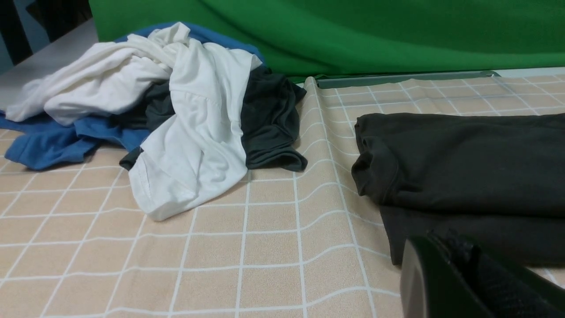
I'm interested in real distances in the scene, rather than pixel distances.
| distance between pixel 265,239 and pixel 436,99 | 13.6 inches |
| pixel 350,79 to pixel 442,259 straight line | 21.9 inches |
| camera-to-pixel 50,68 distance | 30.8 inches |
| pixel 436,99 distance from viewpoint | 21.7 inches |
